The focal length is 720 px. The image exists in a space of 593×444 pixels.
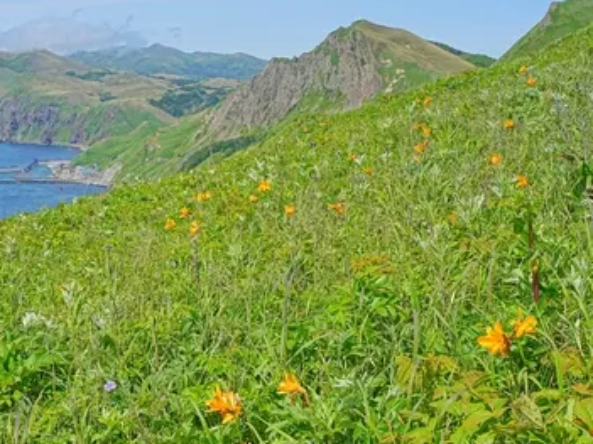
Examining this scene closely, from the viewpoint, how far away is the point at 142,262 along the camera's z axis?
25.3 feet

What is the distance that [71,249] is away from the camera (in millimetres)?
11655

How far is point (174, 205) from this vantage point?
44.9 feet

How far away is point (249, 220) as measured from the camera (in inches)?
405

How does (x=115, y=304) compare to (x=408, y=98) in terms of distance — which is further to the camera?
(x=408, y=98)

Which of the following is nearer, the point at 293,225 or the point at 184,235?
the point at 293,225

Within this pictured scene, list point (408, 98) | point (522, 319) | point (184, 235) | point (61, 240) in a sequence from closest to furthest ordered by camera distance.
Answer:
point (522, 319) → point (184, 235) → point (61, 240) → point (408, 98)

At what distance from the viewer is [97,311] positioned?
5716mm

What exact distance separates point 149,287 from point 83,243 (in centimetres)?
568

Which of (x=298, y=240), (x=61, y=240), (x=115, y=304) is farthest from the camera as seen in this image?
(x=61, y=240)

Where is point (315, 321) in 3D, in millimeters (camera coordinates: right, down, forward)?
(116, 673, 4975)

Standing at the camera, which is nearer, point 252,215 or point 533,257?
point 533,257

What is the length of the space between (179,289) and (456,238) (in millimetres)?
2436

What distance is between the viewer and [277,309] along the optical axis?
217 inches

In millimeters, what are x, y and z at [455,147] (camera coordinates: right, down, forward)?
(2232, -1069, 10440)

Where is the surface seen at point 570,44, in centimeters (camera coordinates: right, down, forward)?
(895, -588, 2439)

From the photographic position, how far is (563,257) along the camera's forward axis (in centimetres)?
495

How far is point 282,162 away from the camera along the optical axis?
45.5 ft

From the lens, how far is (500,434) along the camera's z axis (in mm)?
3298

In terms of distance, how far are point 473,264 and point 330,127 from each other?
44.5 ft

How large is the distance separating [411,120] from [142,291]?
8.96 meters

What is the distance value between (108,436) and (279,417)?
0.95 meters

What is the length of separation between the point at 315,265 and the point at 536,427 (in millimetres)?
3473
